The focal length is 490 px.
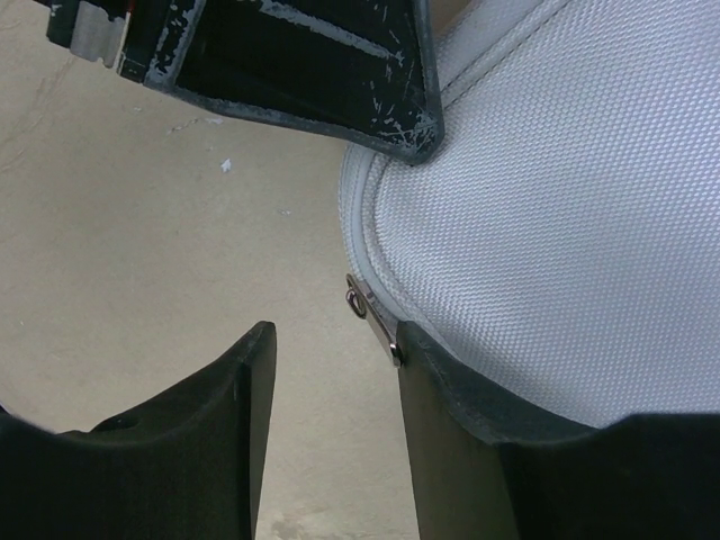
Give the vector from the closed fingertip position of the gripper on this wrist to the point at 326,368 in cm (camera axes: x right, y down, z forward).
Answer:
(-1.1, 3.5, 10.9)

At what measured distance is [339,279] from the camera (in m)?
0.244

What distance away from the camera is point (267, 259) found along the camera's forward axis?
249mm

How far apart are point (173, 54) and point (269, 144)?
0.146m

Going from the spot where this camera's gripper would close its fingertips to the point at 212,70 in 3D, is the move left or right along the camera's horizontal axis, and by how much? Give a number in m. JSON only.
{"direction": "left", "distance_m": 0.023}

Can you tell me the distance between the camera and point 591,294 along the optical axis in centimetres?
13.8

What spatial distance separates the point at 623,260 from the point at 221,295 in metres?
0.192

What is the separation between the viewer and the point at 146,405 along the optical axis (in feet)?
0.268

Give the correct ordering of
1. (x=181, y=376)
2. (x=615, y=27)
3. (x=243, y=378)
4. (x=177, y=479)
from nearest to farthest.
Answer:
(x=177, y=479) < (x=243, y=378) < (x=615, y=27) < (x=181, y=376)

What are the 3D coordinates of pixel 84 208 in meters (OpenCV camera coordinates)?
(-0.150, -0.033, 0.259)

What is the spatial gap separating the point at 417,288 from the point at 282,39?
0.077 m

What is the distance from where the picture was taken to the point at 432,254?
0.146 metres

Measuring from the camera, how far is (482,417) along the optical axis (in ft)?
0.247

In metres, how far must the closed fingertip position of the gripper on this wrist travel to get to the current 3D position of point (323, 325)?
0.105

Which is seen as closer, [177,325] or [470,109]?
[470,109]

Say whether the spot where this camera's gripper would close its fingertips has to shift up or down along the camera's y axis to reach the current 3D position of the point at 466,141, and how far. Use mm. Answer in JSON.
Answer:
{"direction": "up", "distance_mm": 55}

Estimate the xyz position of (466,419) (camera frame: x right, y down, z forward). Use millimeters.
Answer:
(16, 23, 75)

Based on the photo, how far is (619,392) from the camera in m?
0.139

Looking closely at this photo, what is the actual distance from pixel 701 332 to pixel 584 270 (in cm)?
3.4

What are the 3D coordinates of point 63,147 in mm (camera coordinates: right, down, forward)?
(-157, -65, 252)

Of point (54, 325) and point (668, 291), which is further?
point (54, 325)

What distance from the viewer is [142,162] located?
0.247m

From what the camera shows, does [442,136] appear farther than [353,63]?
Yes

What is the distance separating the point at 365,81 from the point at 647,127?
76 mm

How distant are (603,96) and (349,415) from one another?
0.641 ft

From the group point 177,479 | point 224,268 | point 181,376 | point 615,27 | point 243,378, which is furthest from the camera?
point 181,376

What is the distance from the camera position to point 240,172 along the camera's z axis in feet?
0.785
